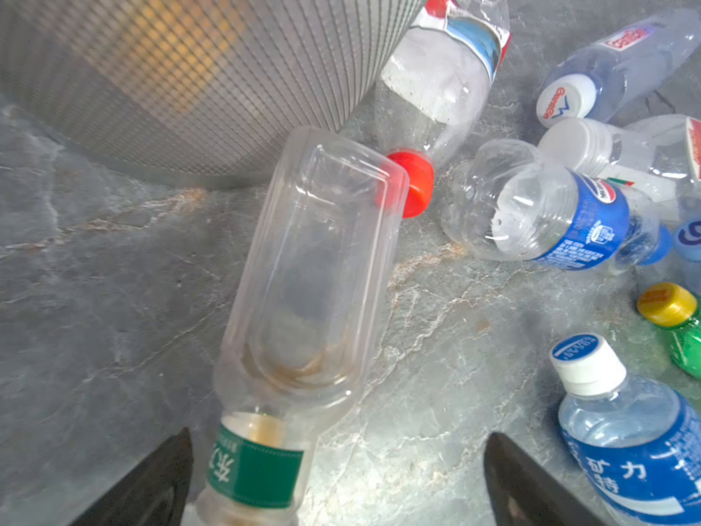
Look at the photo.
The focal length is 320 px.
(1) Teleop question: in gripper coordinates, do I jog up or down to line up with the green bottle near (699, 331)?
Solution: Down
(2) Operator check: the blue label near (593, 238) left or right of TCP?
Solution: Right
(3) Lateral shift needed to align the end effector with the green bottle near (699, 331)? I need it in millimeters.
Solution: Right by 282 millimeters
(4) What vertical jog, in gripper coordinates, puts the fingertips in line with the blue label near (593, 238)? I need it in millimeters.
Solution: Up by 27 millimeters
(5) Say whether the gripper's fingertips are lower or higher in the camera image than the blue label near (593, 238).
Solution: Lower
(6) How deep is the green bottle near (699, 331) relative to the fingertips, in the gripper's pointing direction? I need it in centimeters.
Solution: 13.0 centimeters
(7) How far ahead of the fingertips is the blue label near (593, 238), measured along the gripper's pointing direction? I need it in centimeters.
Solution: 10.2 centimeters
